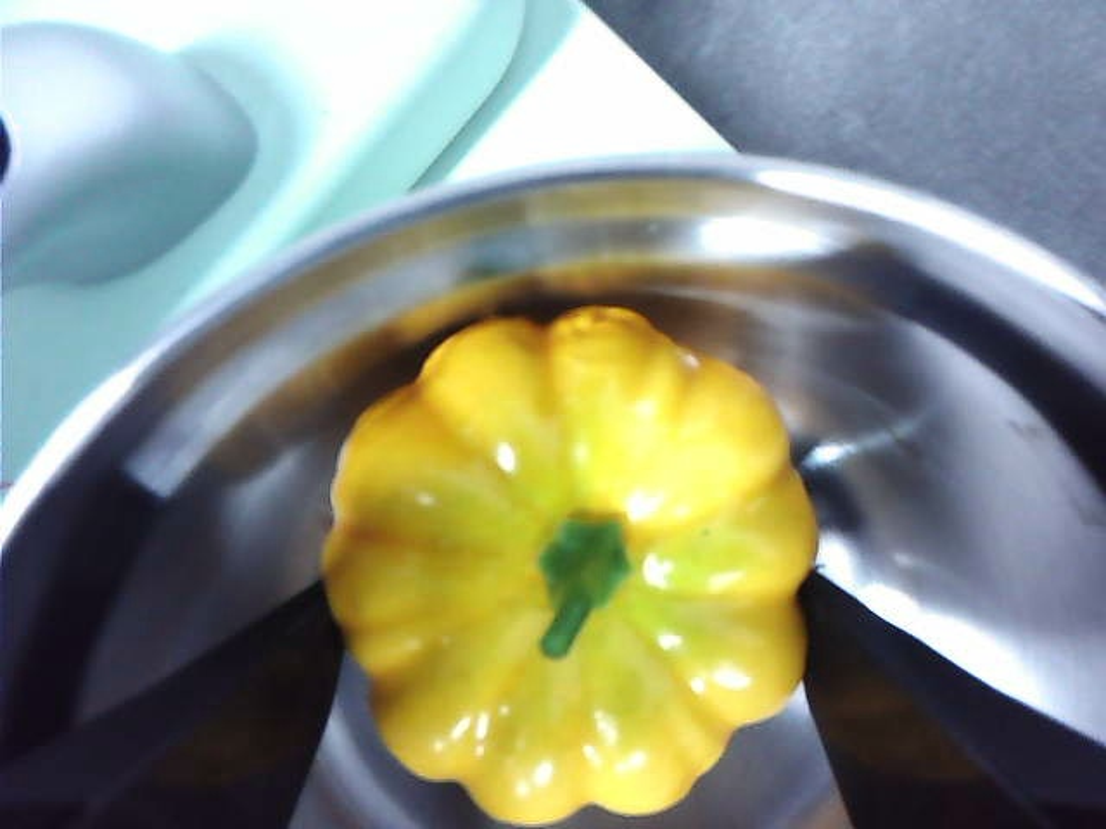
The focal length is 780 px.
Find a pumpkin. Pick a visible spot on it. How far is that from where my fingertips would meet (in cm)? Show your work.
Where the fingertips would meet: pixel (573, 598), depth: about 12.3 cm
Pumpkin: pixel (579, 560), depth: about 9.6 cm
Ahead = object depth - fingertip depth = 9.6 - 12.3 = -2.7 cm
Right of the fingertips: about 0.1 cm
Down from the fingertips: about -1.1 cm
Straight-line distance = sqrt(ahead^2 + right^2 + down^2) = sqrt((-2.7)^2 + 0.1^2 + (-1.1)^2) = 2.9 cm
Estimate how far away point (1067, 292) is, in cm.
9.7
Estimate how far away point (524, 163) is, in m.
0.150
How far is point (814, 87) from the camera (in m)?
0.212
